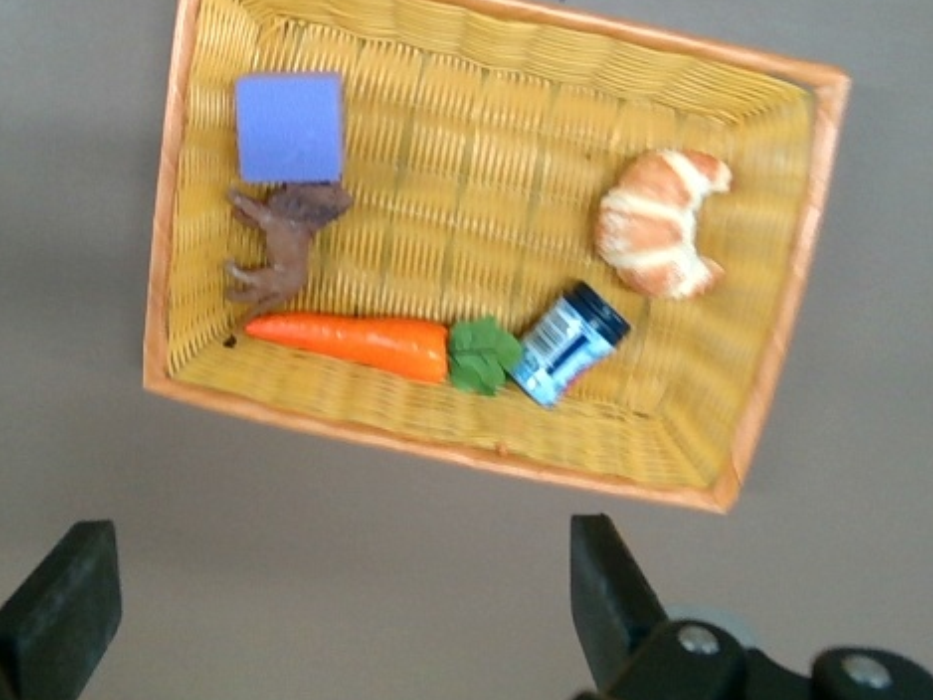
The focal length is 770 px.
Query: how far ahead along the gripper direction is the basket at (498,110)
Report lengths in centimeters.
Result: Estimated 35.8 cm.
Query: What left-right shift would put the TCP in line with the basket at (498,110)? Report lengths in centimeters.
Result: 8.0 cm right to line up with the basket at (498,110).
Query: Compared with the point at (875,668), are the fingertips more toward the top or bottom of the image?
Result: The fingertips are closer to the top edge than the point at (875,668).
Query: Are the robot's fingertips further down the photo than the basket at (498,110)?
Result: Yes.
